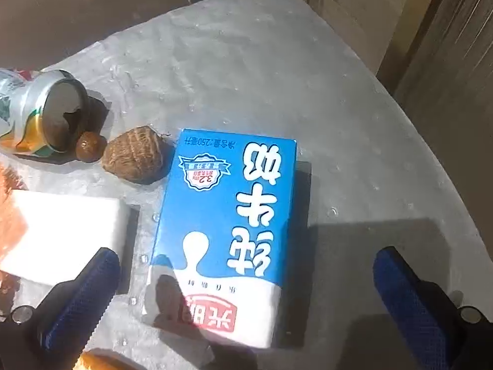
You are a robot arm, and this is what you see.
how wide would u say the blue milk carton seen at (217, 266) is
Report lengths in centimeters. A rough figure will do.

6 centimetres

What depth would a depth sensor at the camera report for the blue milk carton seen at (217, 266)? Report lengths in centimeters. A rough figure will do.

13 centimetres

